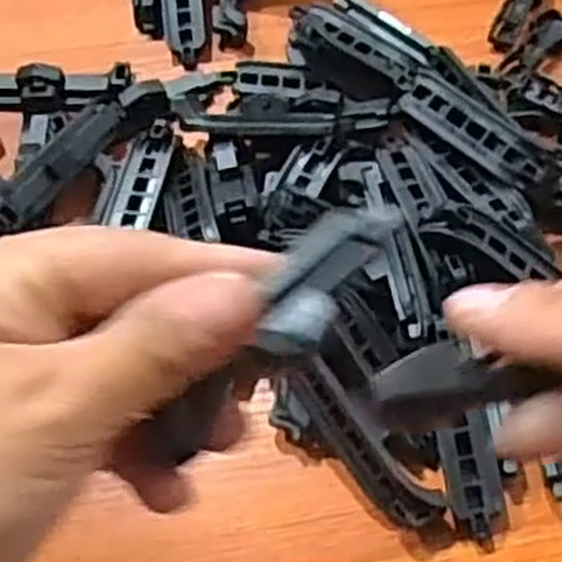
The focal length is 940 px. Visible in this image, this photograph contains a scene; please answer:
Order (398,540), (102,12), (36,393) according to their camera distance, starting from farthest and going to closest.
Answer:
(102,12), (398,540), (36,393)

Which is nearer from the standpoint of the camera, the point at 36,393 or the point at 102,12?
the point at 36,393

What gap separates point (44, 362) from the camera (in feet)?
0.620

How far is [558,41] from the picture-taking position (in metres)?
0.417

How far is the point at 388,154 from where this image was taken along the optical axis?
14.35 inches

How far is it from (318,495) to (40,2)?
0.283 meters

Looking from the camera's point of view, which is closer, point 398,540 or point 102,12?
point 398,540

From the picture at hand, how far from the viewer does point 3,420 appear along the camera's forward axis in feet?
0.596

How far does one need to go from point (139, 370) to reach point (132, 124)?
0.734ft

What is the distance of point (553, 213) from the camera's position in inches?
14.52

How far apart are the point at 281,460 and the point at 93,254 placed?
0.498 ft

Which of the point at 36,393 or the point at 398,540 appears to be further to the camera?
the point at 398,540

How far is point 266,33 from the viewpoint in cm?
43.9

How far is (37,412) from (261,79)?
0.245m

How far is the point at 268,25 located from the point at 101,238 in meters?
0.261

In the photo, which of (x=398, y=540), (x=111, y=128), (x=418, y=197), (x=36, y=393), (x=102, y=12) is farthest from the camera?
(x=102, y=12)

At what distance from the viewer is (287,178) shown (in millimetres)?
368

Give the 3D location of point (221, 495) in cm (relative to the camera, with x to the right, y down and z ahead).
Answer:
(-2.0, 7.3, 32.6)

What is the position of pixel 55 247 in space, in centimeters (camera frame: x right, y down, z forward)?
(-4.8, -0.7, 20.2)

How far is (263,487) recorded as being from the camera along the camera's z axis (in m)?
0.328

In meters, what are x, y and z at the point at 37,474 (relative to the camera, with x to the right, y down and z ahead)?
(-0.047, 0.037, 0.183)

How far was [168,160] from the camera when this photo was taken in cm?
38.7

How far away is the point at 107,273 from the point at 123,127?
0.208 metres
